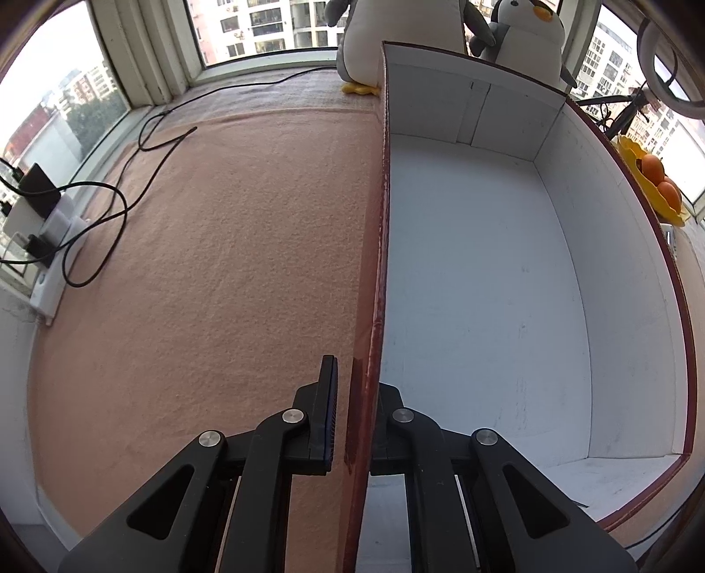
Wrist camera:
1. Which is more close to camera, pixel (403, 78) or pixel (367, 72)?
pixel (403, 78)
2. Give the pixel coordinates of a long open box.
(485, 265)
